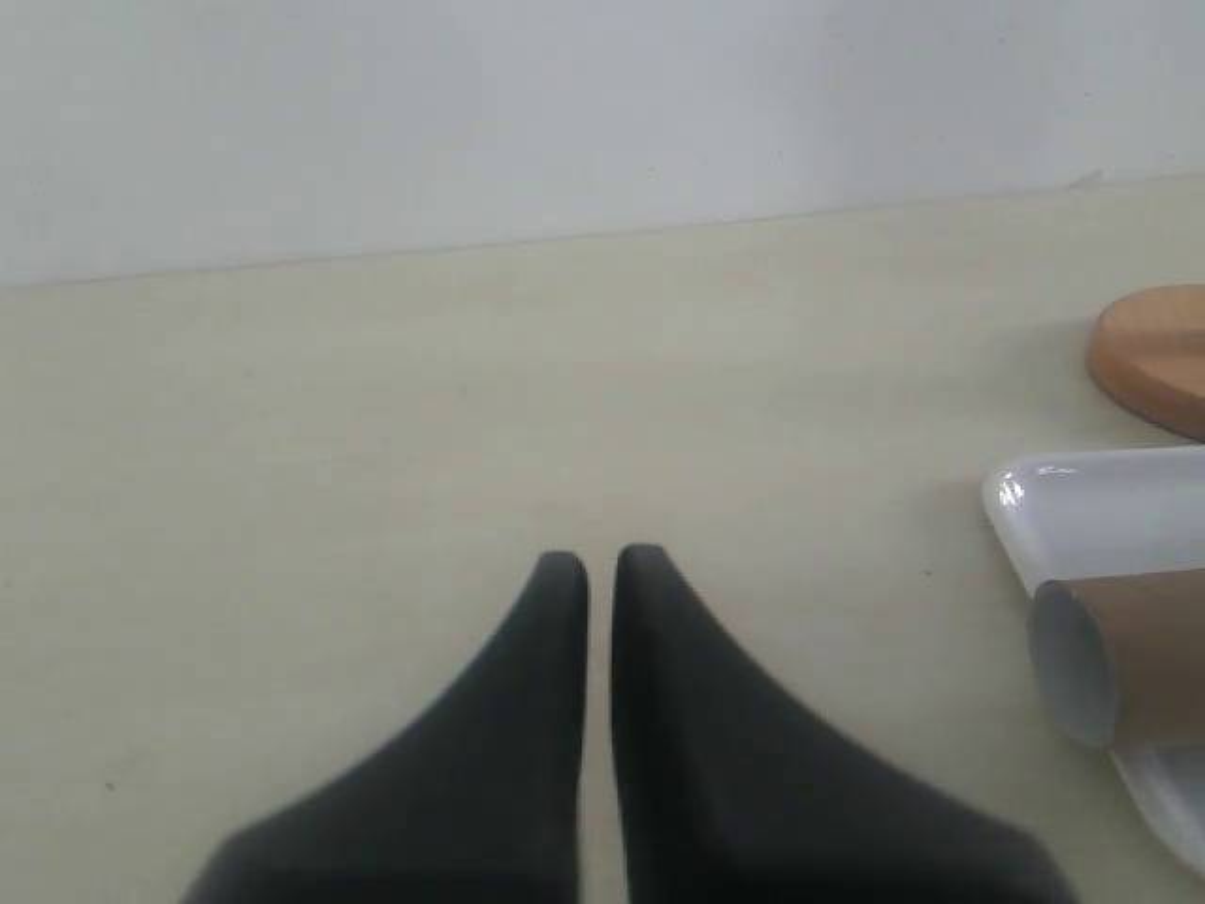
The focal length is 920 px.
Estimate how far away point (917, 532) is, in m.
0.390
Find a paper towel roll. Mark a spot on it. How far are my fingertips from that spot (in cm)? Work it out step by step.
Where the fingertips would meet: at (611, 657), depth: about 12.0 cm
Paper towel roll: at (1115, 641), depth: about 26.4 cm
Forward = object depth - fingertip depth = 26.4 - 12.0 = 14.4 cm
Right of the fingertips: about 14.4 cm
Down from the fingertips: about 3.3 cm
Distance = sqrt(forward^2 + right^2 + down^2) = sqrt(14.4^2 + 14.4^2 + 3.3^2) = 20.6 cm
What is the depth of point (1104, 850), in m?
0.271
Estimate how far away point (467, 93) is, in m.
0.617
